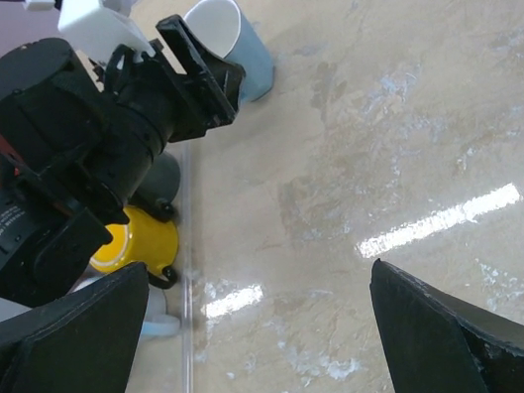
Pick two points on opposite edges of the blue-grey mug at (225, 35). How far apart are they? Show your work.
True size ≈ 12.4 cm
Edges: (201, 0), (265, 92)
Apparent size = sqrt((265 - 201)^2 + (92 - 0)^2) = 112 px
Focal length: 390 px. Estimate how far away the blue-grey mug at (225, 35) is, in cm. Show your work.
Distance from the camera = focal length * true size / apparent size = 390 * 12.4 / 112 = 43.2 cm
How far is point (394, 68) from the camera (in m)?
0.431
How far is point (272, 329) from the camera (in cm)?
45.0
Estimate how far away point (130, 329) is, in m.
0.130
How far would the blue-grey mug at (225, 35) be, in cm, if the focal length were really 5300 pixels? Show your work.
Distance from the camera = focal length * true size / apparent size = 5300 * 12.4 / 112 = 586.8 cm
